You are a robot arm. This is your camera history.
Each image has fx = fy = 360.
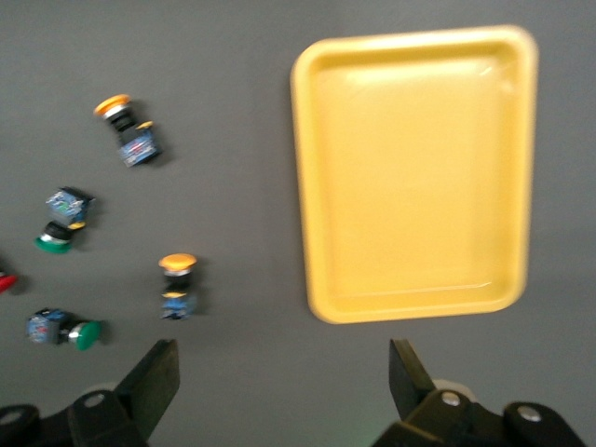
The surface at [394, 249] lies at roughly 18 inches from the camera.
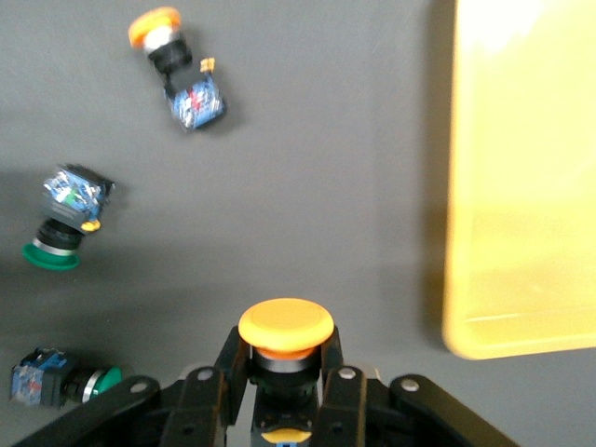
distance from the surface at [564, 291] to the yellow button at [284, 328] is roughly 13 inches
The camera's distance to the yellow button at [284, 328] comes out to 6 inches.
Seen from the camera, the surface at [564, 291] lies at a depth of 14 inches.
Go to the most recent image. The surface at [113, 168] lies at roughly 12 inches from the camera.
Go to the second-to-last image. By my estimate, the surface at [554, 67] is 16 inches from the camera.
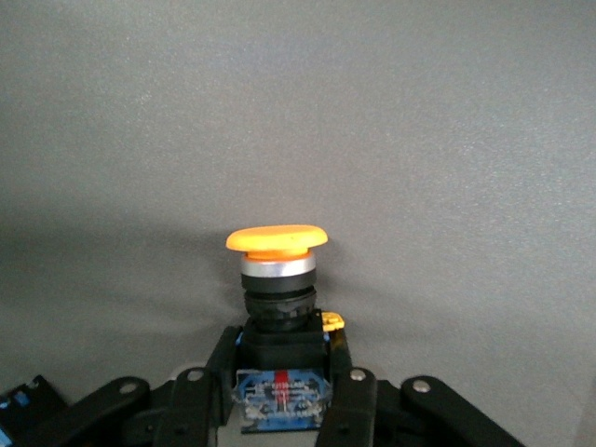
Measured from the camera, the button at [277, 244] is 5 inches away.
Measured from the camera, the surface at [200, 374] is 5 inches away.
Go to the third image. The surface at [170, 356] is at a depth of 6 inches.
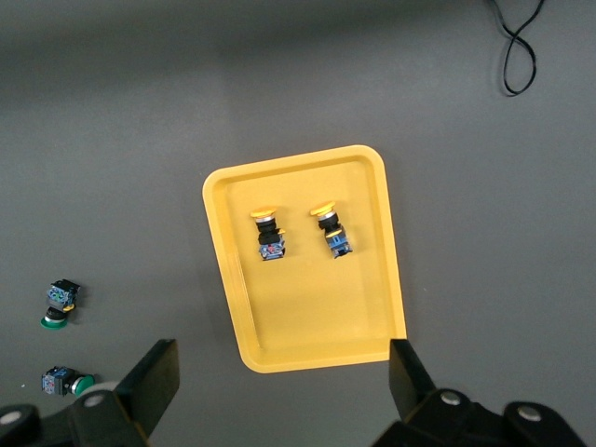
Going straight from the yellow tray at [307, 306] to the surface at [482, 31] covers 18 inches.
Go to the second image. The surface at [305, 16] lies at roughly 11 inches from the camera.
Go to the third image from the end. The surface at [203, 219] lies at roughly 12 inches from the camera.
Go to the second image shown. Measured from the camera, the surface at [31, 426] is 14 inches away.
